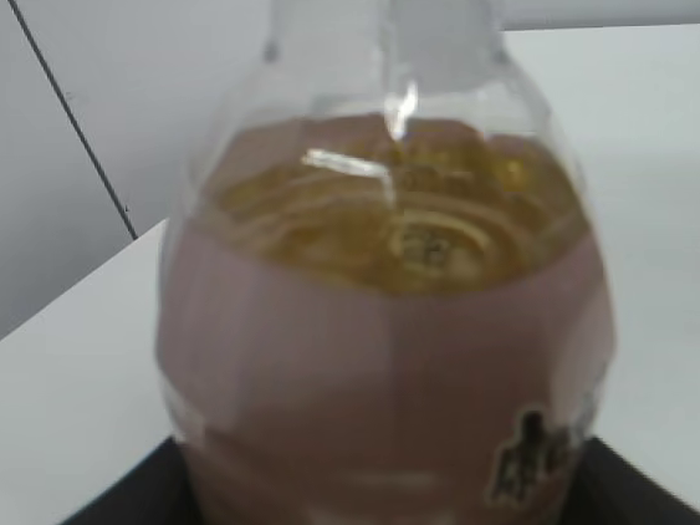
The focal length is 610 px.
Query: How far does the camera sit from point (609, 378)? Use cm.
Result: The camera is 26.6 cm from point (609, 378).
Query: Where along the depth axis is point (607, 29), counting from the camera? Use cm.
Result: 58.9 cm.
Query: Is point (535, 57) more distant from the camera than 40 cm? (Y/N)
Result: Y.
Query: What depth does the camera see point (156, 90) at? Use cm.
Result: Approximately 54.1 cm.
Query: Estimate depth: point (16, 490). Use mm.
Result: It's roughly 288 mm from the lens.
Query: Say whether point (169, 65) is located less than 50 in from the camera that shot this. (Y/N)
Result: Y.
